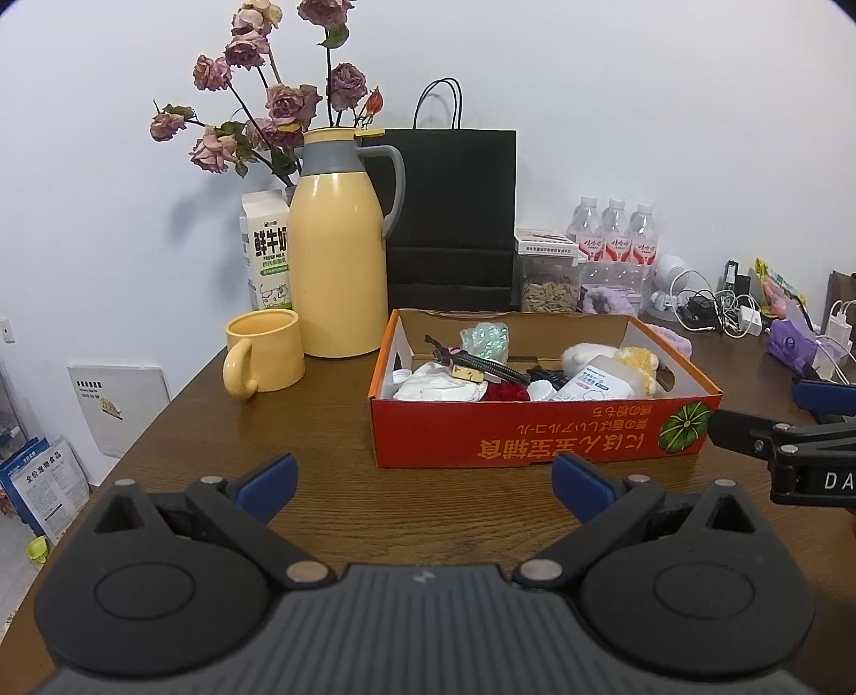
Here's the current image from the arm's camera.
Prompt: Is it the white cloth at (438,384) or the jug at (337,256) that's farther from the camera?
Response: The jug.

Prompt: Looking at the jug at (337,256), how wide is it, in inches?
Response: 5.2 in.

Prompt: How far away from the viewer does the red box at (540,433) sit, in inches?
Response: 12.7 in.

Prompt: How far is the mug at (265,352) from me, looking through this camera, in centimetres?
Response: 44.6 cm.

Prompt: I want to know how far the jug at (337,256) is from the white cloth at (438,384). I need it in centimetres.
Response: 23.3 cm.

